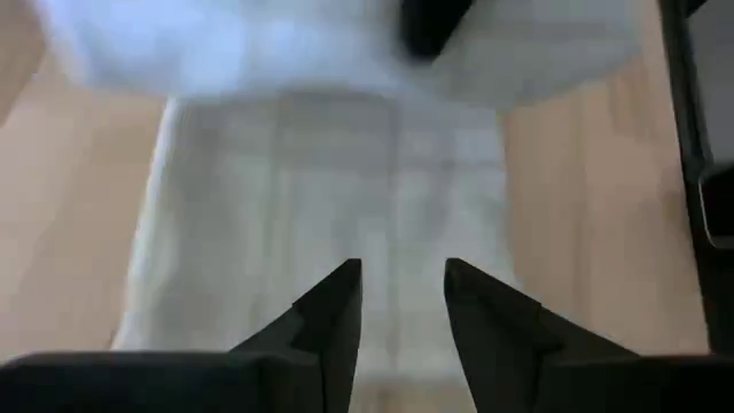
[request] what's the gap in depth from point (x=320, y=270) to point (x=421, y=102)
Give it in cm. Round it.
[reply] 4cm
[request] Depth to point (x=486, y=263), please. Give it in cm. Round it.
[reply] 20cm
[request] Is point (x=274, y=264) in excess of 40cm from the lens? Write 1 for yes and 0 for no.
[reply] 0
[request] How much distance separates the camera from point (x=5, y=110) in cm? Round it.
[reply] 20cm
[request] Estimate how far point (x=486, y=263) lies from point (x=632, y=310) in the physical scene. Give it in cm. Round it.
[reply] 8cm
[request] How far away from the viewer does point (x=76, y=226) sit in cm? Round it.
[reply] 19cm
